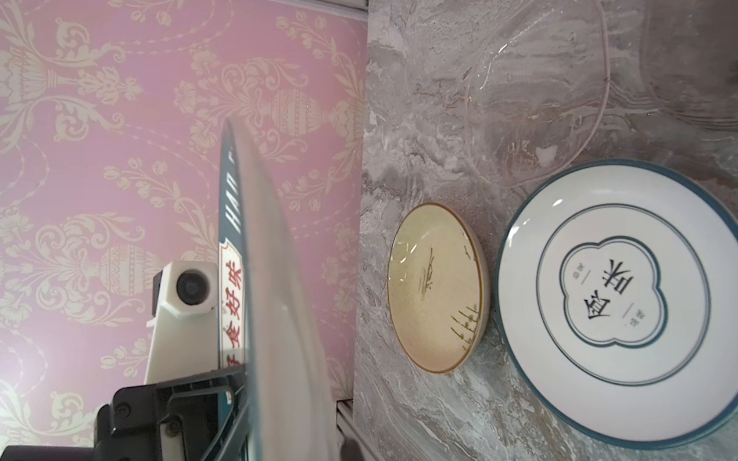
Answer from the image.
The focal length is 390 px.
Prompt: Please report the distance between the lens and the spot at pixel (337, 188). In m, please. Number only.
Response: 0.77

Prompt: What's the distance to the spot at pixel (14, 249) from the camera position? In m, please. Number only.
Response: 0.53

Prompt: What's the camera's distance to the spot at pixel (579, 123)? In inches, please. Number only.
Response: 13

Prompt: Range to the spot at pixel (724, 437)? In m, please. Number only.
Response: 0.25

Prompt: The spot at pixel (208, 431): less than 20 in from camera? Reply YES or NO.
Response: YES

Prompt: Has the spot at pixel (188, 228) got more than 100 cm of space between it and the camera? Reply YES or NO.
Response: NO

